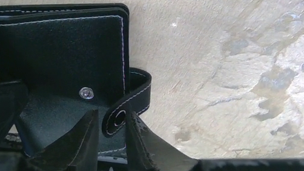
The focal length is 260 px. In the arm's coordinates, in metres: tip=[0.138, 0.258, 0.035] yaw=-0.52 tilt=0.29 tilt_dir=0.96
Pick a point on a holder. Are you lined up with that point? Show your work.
Holder: at (60, 51)
Where the gripper would land: (112, 116)
Gap right in the picture ≈ -0.028 m
Gap up in the picture ≈ 0.036 m
Picture right, in the arm's axes = (cos(yaw), sin(yaw)) = (cos(-0.52), sin(-0.52)) = (0.868, -0.497)
Picture up, in the arm's axes = (-sin(yaw), cos(yaw)) = (0.497, 0.868)
Move = gap right × picture right + gap up × picture up = -0.028 × (0.868, -0.497) + 0.036 × (0.497, 0.868) = (-0.006, 0.045) m
Target = tip + move = (0.138, 0.258) + (-0.006, 0.045) = (0.132, 0.303) m
Length of the move = √((-0.006)² + 0.045²) = 0.045 m
Lined up (within 0.02 m)? 0.045 ≥ 0.02, so no
